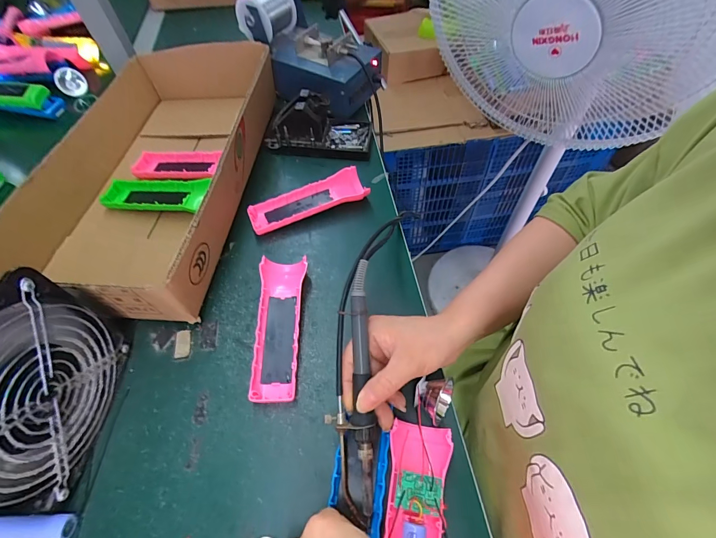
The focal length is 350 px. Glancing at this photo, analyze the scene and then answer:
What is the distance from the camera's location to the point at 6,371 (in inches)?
9.16

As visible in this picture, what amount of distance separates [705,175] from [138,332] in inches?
18.57

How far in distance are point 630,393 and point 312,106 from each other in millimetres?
466

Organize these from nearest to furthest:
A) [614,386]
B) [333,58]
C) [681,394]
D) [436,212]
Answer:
1. [681,394]
2. [614,386]
3. [333,58]
4. [436,212]

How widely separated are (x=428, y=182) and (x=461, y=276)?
382 millimetres

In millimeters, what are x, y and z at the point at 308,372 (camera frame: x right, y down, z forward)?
(-50, 104, 347)

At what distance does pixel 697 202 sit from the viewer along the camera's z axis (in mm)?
181

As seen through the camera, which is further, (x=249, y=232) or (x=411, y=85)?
(x=411, y=85)

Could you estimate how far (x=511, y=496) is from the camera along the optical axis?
241mm

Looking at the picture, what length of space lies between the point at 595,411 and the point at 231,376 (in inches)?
11.86

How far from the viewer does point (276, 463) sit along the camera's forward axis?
11.89 inches

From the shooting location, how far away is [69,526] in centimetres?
27.0

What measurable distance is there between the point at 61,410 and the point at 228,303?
164 millimetres

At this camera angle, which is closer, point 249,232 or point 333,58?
point 249,232

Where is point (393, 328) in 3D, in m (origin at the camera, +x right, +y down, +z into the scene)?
(0.030, 0.050, 0.289)

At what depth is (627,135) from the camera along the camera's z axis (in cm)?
50.0

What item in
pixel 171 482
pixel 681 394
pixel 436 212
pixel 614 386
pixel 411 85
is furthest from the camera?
pixel 436 212

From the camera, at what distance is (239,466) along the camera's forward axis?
30.1cm

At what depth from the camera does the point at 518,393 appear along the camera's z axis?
230 mm

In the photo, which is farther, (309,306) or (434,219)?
(434,219)

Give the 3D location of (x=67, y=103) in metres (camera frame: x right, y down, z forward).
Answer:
(-0.526, -0.300, 0.625)

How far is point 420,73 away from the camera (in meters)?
0.94

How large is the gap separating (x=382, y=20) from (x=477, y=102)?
48.6cm
